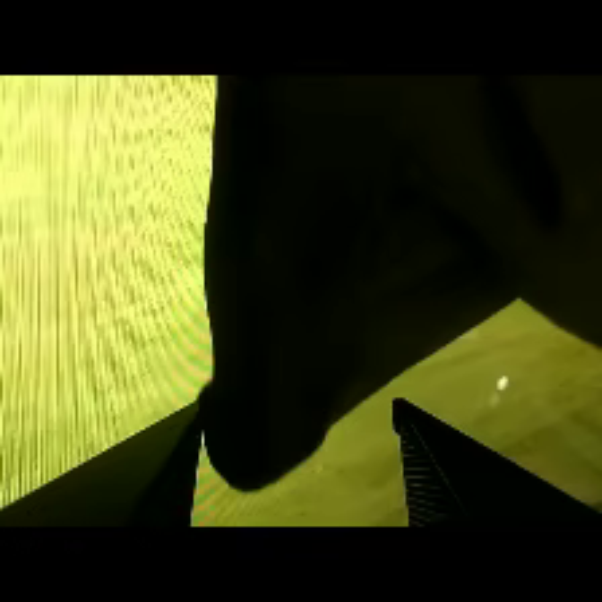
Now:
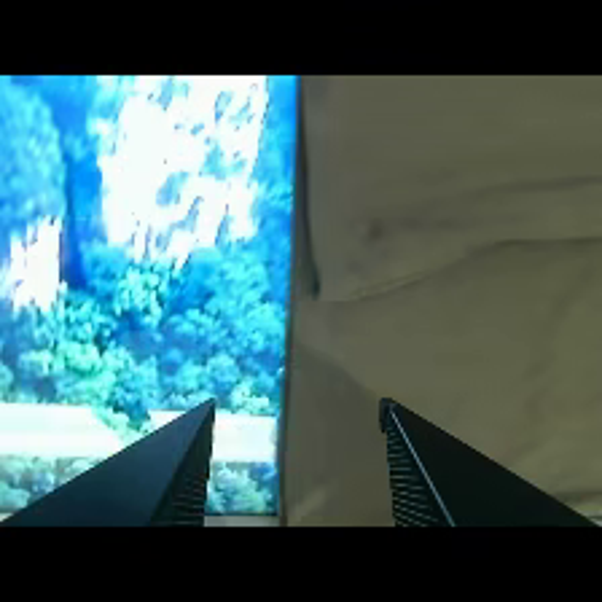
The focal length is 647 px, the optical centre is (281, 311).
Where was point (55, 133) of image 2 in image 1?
out of view
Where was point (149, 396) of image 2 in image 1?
out of view
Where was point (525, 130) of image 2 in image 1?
out of view
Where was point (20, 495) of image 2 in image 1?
out of view
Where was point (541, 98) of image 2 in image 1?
out of view
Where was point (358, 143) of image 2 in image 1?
out of view
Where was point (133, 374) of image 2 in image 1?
out of view
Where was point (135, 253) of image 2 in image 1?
out of view
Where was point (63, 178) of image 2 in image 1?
out of view
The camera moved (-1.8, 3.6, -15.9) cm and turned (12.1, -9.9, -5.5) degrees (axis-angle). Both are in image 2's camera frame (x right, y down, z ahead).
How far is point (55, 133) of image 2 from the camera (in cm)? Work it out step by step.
Same point in image 1: out of view, so can't triangulate
Depth ≈ 30.6 cm
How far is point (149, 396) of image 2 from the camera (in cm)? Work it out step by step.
Same point in image 1: out of view, so can't triangulate
Depth ≈ 33.4 cm
